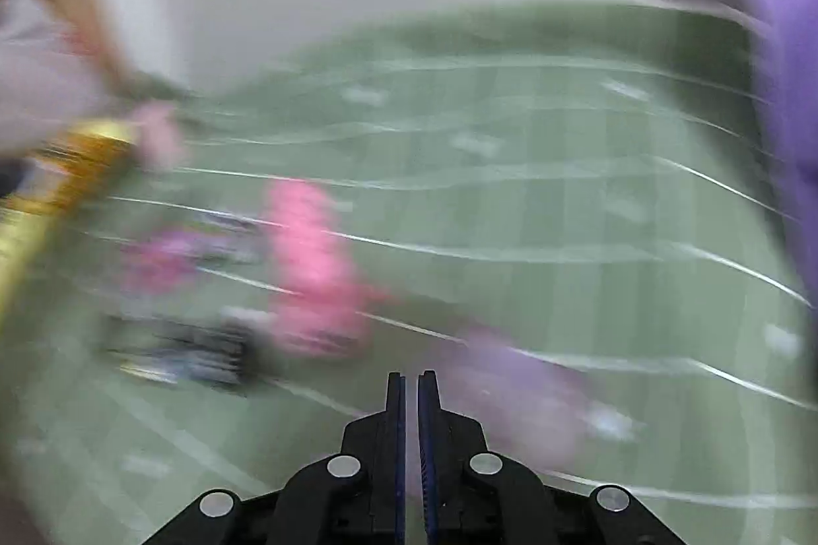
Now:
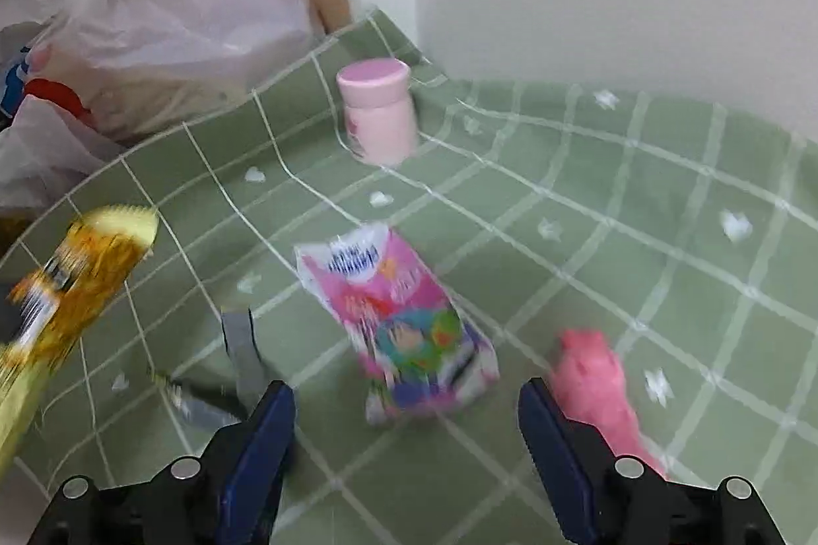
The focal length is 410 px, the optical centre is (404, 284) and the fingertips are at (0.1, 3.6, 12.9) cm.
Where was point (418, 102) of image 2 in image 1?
[190, 123]
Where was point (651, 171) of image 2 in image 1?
[322, 96]
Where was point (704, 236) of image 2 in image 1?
[339, 109]
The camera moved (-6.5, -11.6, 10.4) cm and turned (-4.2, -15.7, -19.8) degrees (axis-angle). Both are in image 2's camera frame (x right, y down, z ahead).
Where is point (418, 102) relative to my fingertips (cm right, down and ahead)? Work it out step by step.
In image 1: (190, 123)
Lens distortion: too large to triangulate
Estimated depth: about 31.9 cm
Right of the camera: about 1.2 cm
Down from the camera: about -15.3 cm
From the fingertips = (right, down, depth) - fingertips = (1.2, -15.3, 31.9) - (0.1, 3.6, 12.9) = (1.1, -18.9, 19.0) cm
Between the fingers? no
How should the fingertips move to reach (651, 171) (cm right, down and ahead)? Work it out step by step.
In image 1: (322, 96)
Lens distortion: too large to triangulate
Estimated depth: about 19.1 cm
Right of the camera: about 13.7 cm
Down from the camera: about -6.3 cm
From the fingertips = (right, down, depth) - fingertips = (13.7, -6.3, 19.1) - (0.1, 3.6, 12.9) = (13.6, -9.9, 6.2) cm
Between the fingers? no
